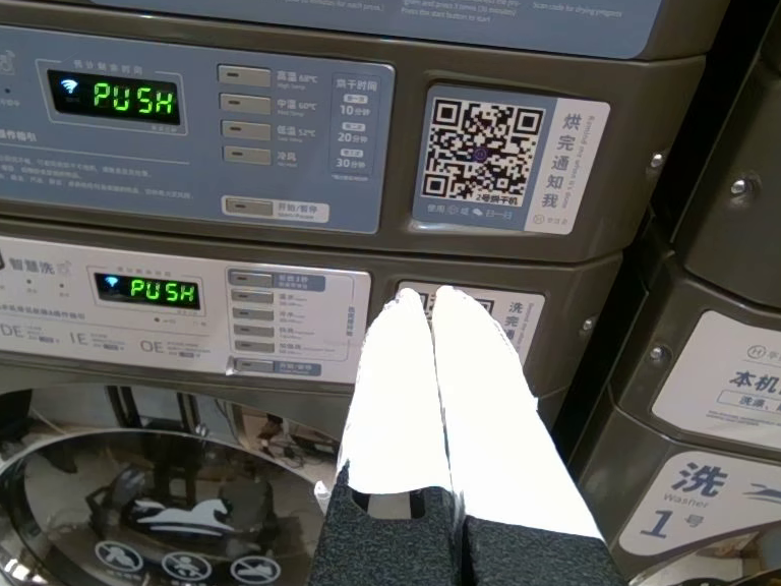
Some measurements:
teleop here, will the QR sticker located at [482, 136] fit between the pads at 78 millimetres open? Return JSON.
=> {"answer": true}
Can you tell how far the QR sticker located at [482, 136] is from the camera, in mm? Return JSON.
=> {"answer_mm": 376}
